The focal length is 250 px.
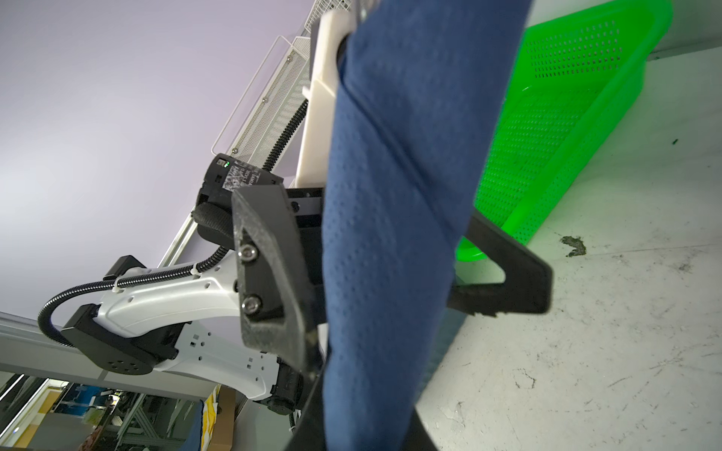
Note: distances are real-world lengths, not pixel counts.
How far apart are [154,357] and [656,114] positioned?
0.708 meters

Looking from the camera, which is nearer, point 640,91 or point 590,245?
point 590,245

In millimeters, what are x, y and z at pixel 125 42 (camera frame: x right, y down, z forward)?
(-486, -346, 530)

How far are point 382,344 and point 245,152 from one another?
2.159 ft

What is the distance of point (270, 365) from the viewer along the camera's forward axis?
0.465 meters

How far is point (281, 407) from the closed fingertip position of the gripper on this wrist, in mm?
494

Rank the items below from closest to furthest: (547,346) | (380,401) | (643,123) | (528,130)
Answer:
(380,401) → (547,346) → (643,123) → (528,130)

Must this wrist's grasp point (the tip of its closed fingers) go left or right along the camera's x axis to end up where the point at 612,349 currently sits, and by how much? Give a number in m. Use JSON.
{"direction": "right", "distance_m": 0.262}

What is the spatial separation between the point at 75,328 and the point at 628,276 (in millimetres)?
596

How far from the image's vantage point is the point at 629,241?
285 mm

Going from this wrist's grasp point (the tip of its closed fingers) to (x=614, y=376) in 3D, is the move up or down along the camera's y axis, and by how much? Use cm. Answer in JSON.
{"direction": "down", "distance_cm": 9.5}

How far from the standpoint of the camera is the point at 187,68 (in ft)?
1.894

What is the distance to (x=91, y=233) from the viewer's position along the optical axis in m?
0.586

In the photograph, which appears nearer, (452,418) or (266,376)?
(452,418)

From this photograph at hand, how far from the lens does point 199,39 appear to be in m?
0.573

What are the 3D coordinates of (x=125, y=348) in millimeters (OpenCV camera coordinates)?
(-278, 147, 304)

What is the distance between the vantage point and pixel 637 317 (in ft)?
0.833

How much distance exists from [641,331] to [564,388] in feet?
0.297

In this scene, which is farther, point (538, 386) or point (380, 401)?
point (538, 386)

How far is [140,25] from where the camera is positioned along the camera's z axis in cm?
53.2

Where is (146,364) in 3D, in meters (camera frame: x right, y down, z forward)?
(-0.269, 0.176, 0.323)

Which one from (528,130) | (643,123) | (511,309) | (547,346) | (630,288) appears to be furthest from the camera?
(528,130)

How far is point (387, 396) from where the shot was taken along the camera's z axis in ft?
0.200

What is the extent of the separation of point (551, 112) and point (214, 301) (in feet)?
1.863

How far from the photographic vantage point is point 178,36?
1.832 feet

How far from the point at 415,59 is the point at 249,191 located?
79 mm

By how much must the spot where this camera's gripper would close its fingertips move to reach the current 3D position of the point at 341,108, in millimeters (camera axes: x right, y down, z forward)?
(-2, -74, -37)
